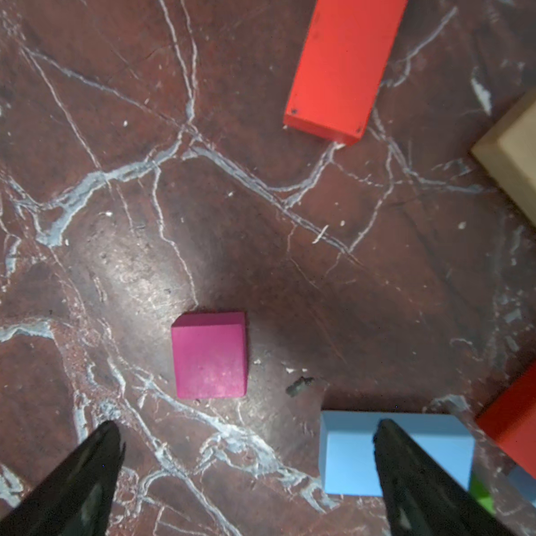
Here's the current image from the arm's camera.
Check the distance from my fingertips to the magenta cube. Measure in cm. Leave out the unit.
3.9
